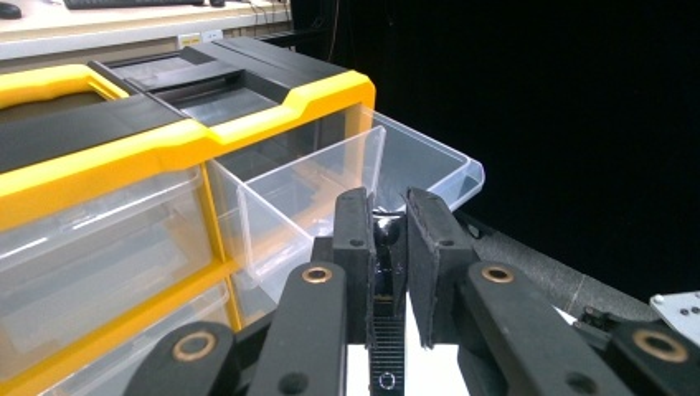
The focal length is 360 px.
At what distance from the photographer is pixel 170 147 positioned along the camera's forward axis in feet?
0.552

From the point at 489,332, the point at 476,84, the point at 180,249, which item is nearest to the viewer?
the point at 489,332

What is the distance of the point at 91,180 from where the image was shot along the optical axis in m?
0.151

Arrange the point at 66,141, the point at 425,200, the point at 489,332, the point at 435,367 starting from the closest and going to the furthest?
the point at 489,332 → the point at 425,200 → the point at 66,141 → the point at 435,367

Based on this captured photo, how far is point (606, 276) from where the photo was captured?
120.8cm

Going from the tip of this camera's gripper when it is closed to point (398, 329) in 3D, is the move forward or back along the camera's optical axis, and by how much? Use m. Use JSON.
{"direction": "back", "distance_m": 0.027}

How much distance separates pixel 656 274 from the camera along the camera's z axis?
1101 millimetres

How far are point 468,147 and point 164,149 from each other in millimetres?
1251

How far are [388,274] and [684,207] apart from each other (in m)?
1.247

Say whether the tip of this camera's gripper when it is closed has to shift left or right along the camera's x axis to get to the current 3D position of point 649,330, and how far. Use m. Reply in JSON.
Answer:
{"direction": "right", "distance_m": 0.040}

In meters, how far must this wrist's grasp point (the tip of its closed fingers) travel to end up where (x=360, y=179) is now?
0.150

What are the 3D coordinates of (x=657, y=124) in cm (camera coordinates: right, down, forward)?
(77.9, -18.7, 90.0)

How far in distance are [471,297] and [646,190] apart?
1229 millimetres

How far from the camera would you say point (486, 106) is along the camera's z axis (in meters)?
1.170

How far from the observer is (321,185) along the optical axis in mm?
231

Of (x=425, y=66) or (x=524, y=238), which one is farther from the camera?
(x=524, y=238)

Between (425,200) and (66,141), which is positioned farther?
(66,141)

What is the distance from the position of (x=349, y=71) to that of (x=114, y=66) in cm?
16.8

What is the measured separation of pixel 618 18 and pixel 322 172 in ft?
3.237

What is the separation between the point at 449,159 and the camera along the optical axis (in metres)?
0.224

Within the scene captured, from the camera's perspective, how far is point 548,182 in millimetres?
1167

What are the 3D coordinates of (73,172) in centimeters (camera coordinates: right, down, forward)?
(-11.3, -1.1, 14.5)

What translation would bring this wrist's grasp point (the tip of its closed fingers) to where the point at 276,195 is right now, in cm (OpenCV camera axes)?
(-5.2, -0.9, 9.2)

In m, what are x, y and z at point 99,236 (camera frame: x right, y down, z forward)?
(-0.120, 0.018, 0.171)

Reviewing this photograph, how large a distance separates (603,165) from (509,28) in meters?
0.479

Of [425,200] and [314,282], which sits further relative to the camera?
[425,200]

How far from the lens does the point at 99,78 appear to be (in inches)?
9.03
